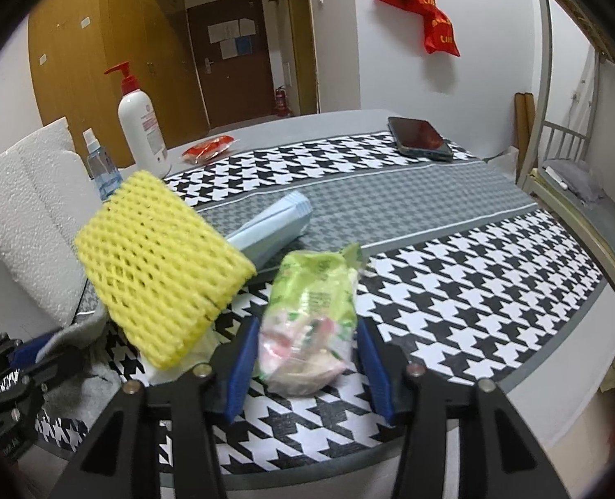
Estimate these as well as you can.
### Estimate the distance from the camera to the light blue pack @ (275, 224). I need it in mm. Roughly is fine. Number only.
151

### I want to know how far the phone @ (421, 138) is from the camera. I need it in mm. Roughly is fine. Number only.
311

### Are the camera and the spray bottle @ (102, 166) more than 200 mm apart? True or false?
True

### How far would I have to move to get from the phone @ (421, 138) to the pump bottle @ (141, 129) in a straight line (mm)? Roughly is fine. Number only.
394

### Between the green tissue packet @ (312, 306) and the red snack packet @ (209, 148), which is at greater depth?
red snack packet

